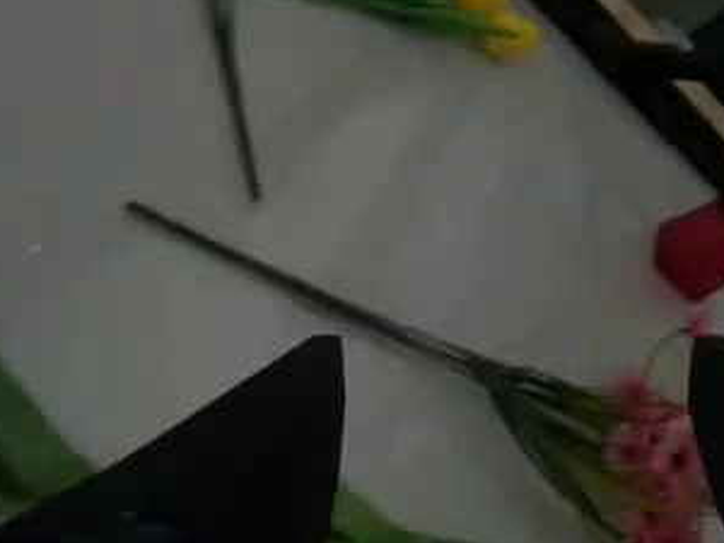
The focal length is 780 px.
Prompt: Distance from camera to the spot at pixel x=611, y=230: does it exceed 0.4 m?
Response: yes

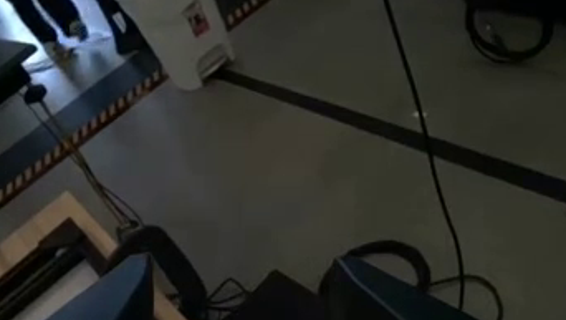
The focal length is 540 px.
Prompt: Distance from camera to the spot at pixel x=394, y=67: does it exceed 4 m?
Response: no

